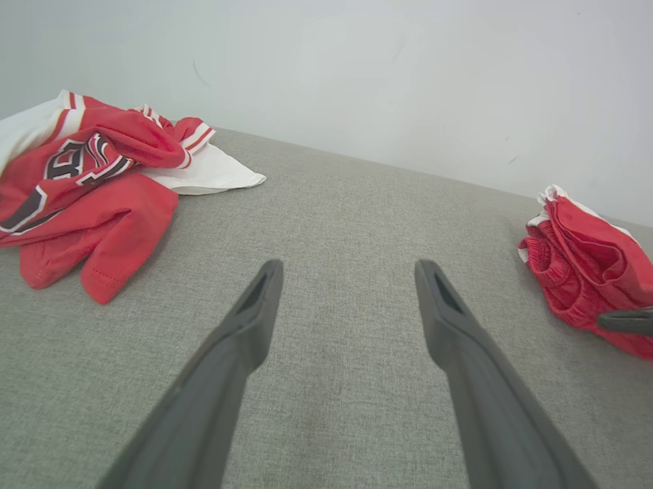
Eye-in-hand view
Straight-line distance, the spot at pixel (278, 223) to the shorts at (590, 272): 9.7 in.
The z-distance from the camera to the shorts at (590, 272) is 9.5 in.
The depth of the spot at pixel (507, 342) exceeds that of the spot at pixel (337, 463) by 2.5 in.
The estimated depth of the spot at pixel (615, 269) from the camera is 9.1 in.
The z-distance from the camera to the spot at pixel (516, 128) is 21.5 in.
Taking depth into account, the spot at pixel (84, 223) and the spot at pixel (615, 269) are 14.2 in apart.
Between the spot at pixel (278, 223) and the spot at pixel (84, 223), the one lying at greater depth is the spot at pixel (278, 223).
